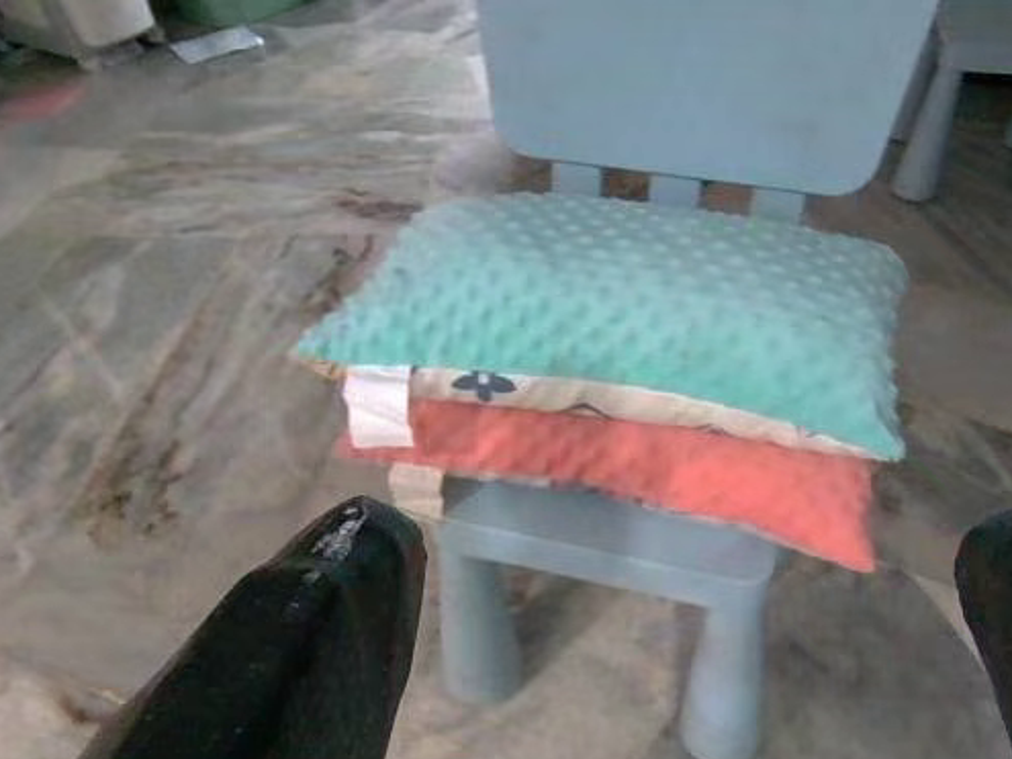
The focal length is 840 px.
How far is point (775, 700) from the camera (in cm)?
89.5
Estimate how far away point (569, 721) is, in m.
0.880
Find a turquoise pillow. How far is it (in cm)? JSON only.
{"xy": [755, 316], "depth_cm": 58.2}
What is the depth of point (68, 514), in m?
1.068
